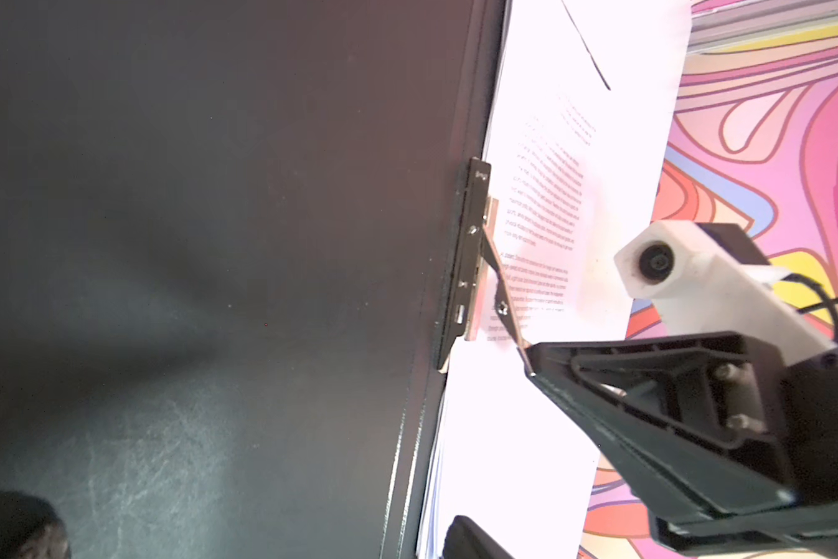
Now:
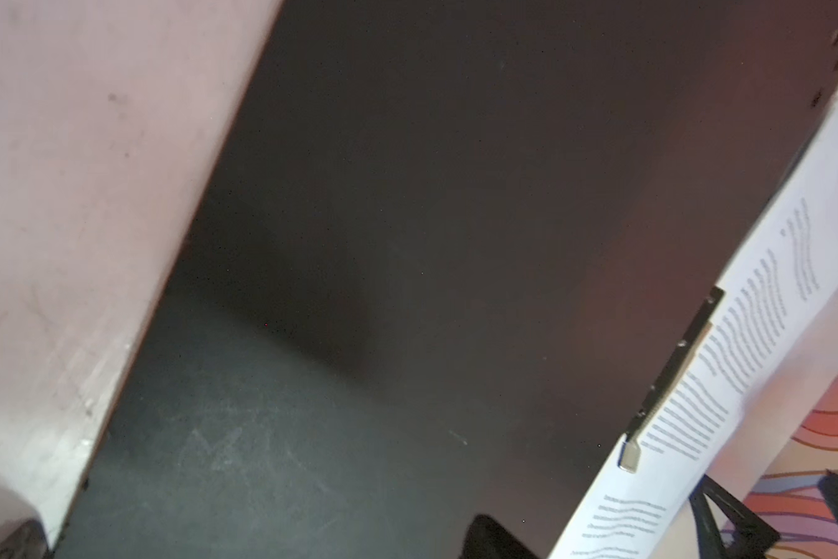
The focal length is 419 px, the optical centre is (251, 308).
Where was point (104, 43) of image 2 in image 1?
out of view
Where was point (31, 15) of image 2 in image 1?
out of view
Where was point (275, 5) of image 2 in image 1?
out of view
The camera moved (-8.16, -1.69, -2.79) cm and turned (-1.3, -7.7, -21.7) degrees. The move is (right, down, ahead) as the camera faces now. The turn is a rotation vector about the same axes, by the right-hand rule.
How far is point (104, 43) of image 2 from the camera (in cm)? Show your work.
Same point in image 1: out of view, so can't triangulate
Estimated depth ~ 6.4 cm
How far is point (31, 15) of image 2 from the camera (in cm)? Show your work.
Same point in image 1: out of view, so can't triangulate
Estimated depth ~ 5.9 cm
